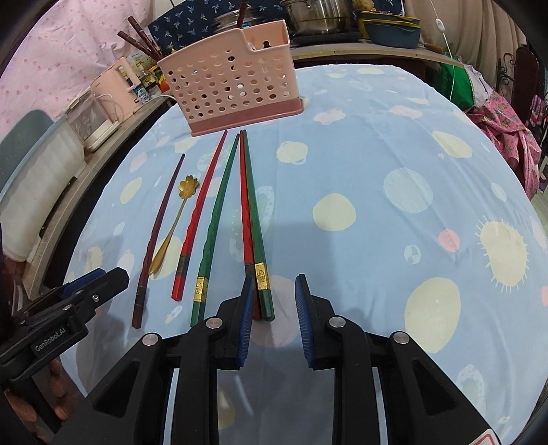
Input: Check whether the distance from the camera to the spot at (160, 179) is below 57cm.
Output: Yes
Input: Check whether the distance from the camera to the spot at (149, 292) is below 40cm.
Output: Yes
Input: Check whether the distance from the camera to the spot at (259, 304) is below 20cm.
Output: Yes
Input: Check whether the distance from the camera to the spot at (298, 219) is below 8cm.
Output: No
Input: Check whether the distance from the camera to the spot at (187, 187) is below 9.8cm.
Output: No
